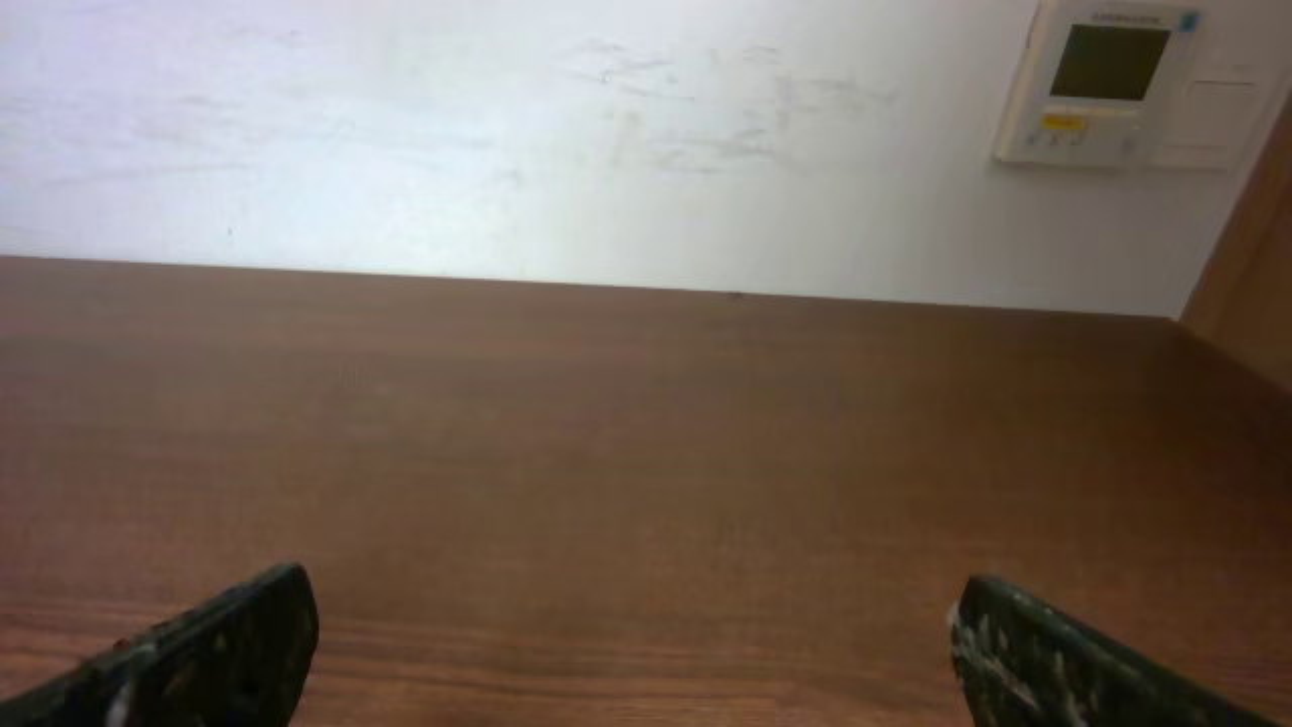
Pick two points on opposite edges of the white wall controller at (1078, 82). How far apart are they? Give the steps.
Real span ≈ 13.6 cm
Edges: (1016, 77), (1176, 90)
Apparent span = √((1176 - 1016)² + (90 - 77)²) = 161 px
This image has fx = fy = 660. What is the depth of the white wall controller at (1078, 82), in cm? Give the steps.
Distance = focal length · real span / apparent span = 660 · 13.6 / 161 = 55.8 cm
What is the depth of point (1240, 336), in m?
0.587
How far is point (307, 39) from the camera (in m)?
0.519
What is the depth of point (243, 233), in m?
0.597
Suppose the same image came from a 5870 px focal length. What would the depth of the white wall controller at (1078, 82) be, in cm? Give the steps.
Distance = focal length · real span / apparent span = 5870 · 13.6 / 161 = 495.9 cm
